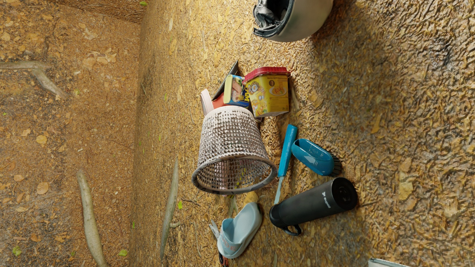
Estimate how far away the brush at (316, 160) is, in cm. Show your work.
Edges: (292, 144), (340, 172)
Physical size across the line of sight ≈ 12.8 cm
Apparent size = √((340 - 292)² + (172 - 144)²) = 56 px
Focal length ≈ 340 px
Distance from the camera = focal length × physical size / apparent size = 340 × 12.8 / 56 = 77.7 cm
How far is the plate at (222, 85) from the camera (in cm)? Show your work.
Edges: (238, 62), (211, 100)
Physical size across the line of sight ≈ 17.0 cm
Apparent size = √((238 - 211)² + (100 - 62)²) = 47 px
Distance from the camera = focal length × physical size / apparent size = 340 × 17.0 / 47 = 123.0 cm
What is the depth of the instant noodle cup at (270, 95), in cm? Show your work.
Edges: (267, 66), (267, 116)
Physical size across the line of sight ≈ 14.1 cm
Apparent size = 116 - 66 = 50 px
Distance from the camera = focal length × physical size / apparent size = 340 × 14.1 / 50 = 95.9 cm
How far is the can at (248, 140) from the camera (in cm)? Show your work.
Edges: (249, 118), (250, 169)
Physical size across the line of sight ≈ 16.1 cm
Apparent size = √((250 - 249)² + (169 - 118)²) = 51 px
Distance from the camera = focal length × physical size / apparent size = 340 × 16.1 / 51 = 107.3 cm
